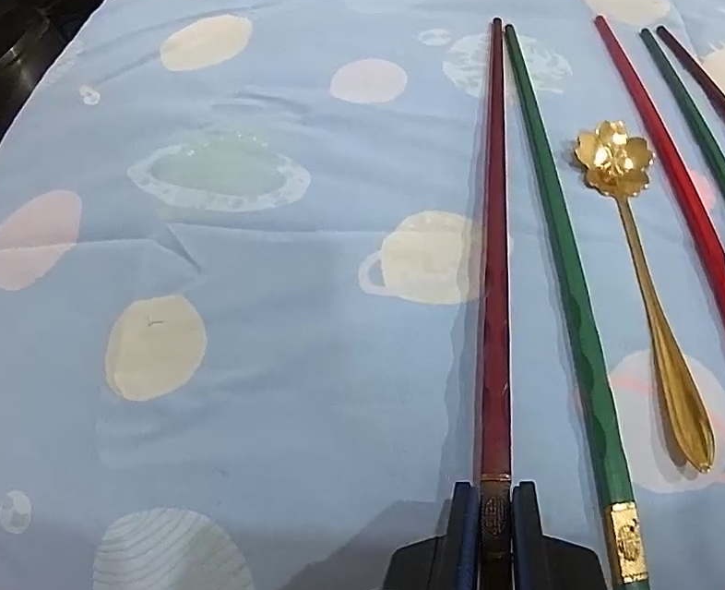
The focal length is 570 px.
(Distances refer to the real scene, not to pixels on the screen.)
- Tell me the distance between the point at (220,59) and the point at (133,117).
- around 4.6 centimeters
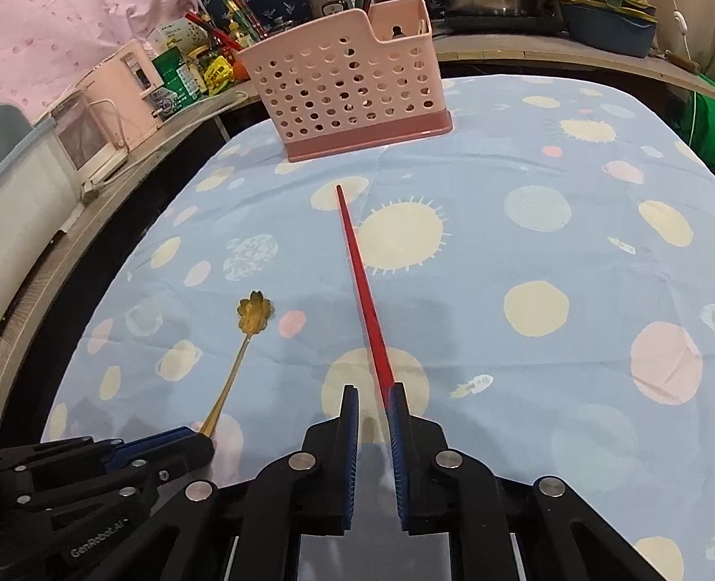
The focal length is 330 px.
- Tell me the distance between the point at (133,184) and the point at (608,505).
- around 58.8 centimeters
